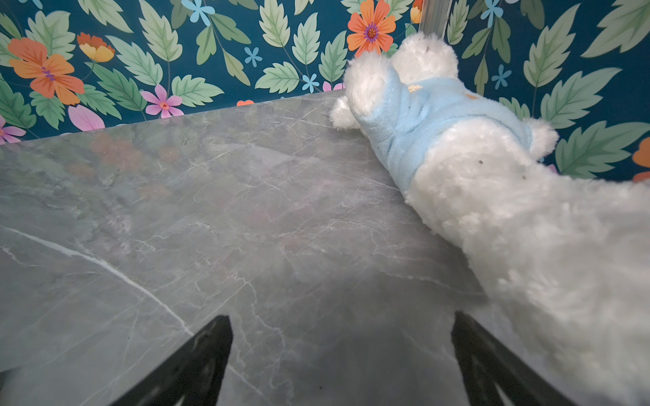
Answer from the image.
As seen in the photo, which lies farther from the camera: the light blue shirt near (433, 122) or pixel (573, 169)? Pixel (573, 169).
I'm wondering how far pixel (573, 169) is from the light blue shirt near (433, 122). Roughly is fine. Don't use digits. Eight inches.
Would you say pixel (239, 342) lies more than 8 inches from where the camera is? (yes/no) No.
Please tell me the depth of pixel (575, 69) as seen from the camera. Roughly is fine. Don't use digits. Nine inches.
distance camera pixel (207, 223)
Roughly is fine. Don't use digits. Nine inches.
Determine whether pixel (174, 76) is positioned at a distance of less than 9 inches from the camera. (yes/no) No.
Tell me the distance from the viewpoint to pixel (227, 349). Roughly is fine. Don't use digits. Four inches.
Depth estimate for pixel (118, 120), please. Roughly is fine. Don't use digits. Fifteen inches.
